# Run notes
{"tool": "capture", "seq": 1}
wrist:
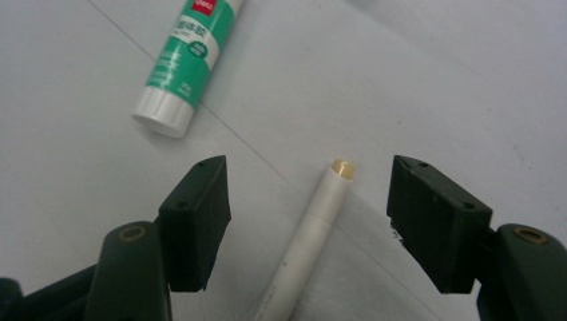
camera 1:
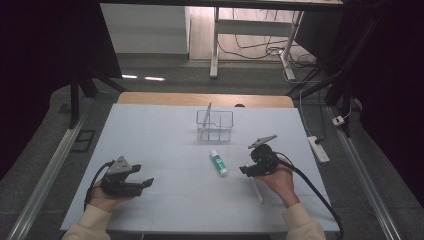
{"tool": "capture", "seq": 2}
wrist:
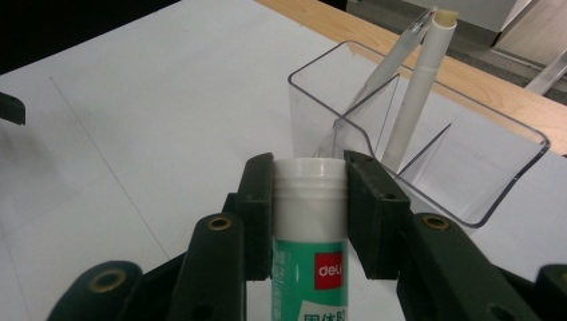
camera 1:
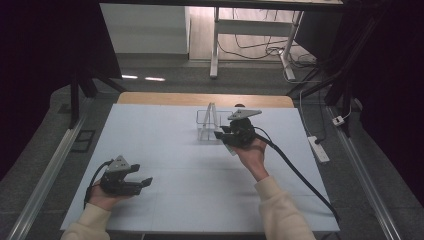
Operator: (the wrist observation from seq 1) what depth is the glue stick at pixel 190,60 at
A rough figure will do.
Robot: 134 millimeters
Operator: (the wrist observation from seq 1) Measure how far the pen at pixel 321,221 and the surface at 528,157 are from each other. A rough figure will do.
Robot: 107 millimeters
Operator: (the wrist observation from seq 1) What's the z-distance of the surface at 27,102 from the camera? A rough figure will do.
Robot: 158 millimeters
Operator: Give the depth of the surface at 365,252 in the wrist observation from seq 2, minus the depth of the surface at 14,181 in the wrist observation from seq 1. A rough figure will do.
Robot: -67 millimeters
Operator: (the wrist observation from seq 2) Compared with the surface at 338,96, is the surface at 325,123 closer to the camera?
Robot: yep
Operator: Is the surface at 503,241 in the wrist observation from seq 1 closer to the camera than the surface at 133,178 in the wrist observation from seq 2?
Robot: yep
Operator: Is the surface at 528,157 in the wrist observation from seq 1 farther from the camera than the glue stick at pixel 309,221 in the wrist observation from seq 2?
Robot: yep
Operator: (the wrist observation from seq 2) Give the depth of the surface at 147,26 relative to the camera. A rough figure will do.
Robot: 423 millimeters
